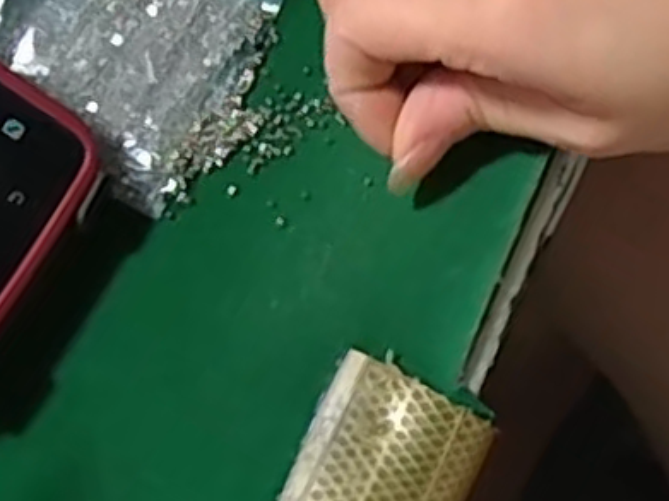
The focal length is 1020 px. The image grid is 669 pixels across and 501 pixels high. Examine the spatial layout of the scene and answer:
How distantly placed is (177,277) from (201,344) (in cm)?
1.9

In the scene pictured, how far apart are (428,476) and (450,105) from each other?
9.0cm

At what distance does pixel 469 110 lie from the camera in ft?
0.81

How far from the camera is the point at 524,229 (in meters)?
0.26

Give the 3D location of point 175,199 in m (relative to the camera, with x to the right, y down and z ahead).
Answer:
(-0.042, -0.014, 0.277)

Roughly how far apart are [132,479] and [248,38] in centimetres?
12.2

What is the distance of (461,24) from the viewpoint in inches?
8.63

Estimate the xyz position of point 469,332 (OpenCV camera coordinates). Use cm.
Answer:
(3.4, 2.0, 25.1)

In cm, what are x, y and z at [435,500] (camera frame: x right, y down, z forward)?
(2.4, 6.0, 24.3)

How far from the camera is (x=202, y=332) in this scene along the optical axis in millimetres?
266

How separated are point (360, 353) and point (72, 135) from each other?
0.09 meters

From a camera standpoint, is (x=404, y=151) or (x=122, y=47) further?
(x=122, y=47)

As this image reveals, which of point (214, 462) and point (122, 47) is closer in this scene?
point (214, 462)

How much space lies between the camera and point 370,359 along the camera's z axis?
0.827 feet

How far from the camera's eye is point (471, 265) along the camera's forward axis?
25.5 centimetres

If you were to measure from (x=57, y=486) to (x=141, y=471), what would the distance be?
0.02 metres

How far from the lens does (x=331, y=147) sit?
277 millimetres

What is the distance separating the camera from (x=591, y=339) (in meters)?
0.49

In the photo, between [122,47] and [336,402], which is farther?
[122,47]

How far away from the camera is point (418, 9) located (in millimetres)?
225

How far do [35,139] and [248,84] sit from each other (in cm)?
6.0
